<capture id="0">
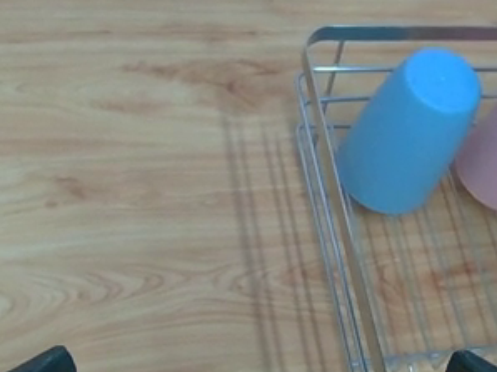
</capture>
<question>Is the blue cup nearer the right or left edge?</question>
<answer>Right.</answer>
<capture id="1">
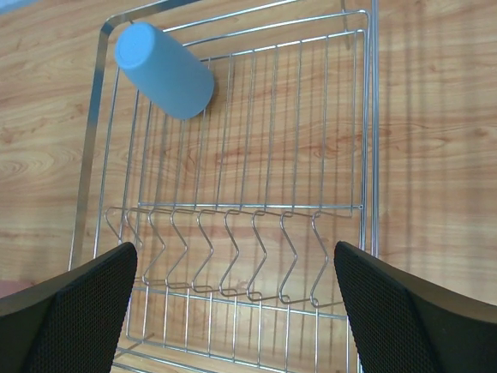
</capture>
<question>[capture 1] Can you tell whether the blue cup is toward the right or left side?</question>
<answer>Left.</answer>
